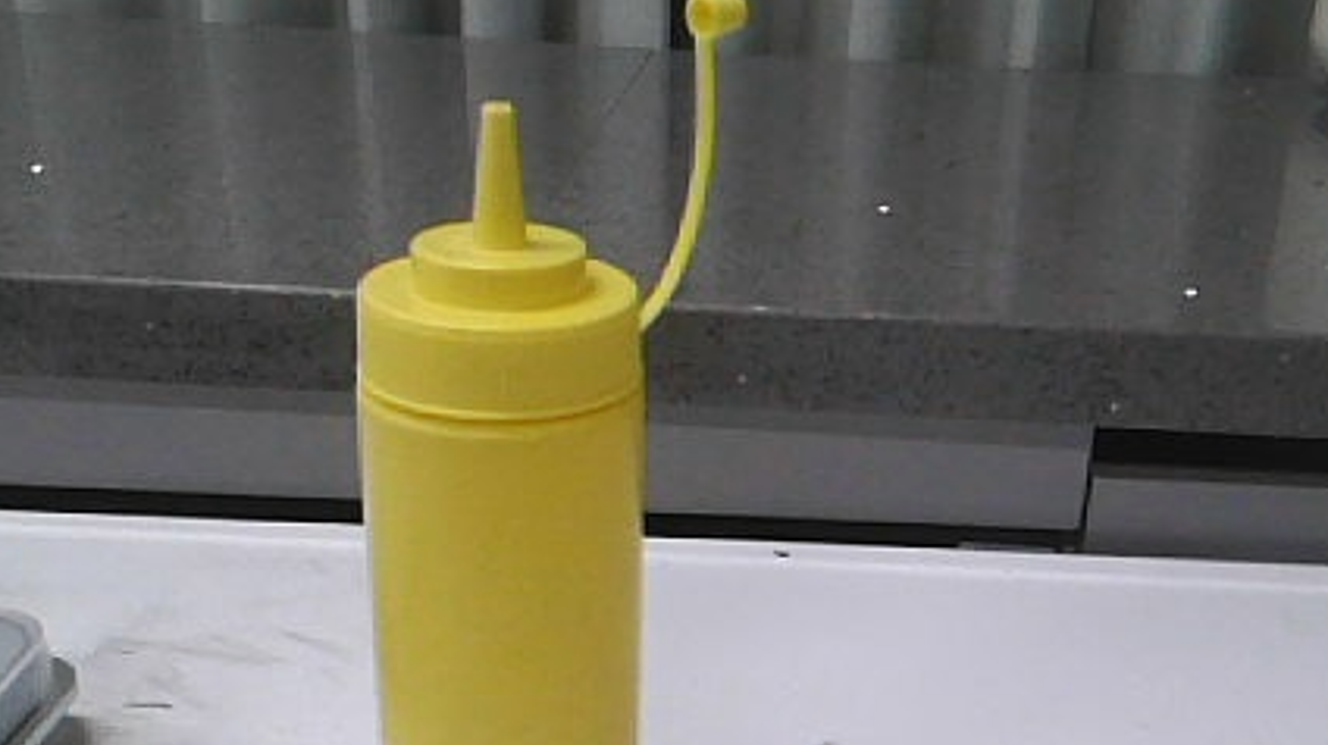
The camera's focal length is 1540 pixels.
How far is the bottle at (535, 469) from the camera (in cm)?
33.5
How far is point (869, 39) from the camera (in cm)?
112.6
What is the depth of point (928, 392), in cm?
56.7
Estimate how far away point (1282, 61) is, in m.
1.173
